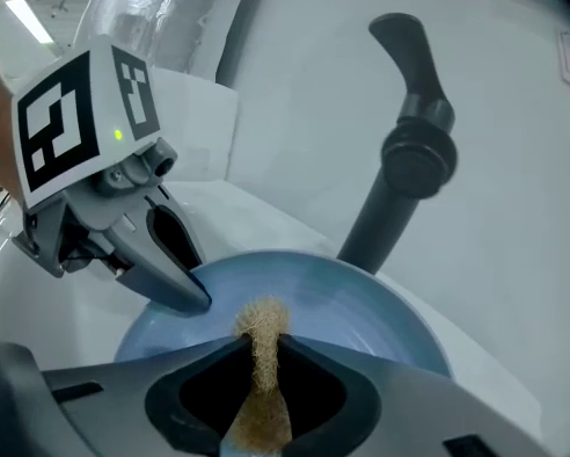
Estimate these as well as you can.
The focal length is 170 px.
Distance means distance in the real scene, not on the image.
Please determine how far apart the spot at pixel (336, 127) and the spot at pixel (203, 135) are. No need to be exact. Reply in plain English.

Roughly 29 centimetres.

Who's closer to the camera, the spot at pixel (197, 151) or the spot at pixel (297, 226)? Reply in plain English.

Closer: the spot at pixel (297, 226)

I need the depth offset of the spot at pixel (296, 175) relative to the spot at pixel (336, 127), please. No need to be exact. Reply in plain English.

My estimate is 6 centimetres.

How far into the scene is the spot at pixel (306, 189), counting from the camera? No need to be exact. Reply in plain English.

31 centimetres from the camera.

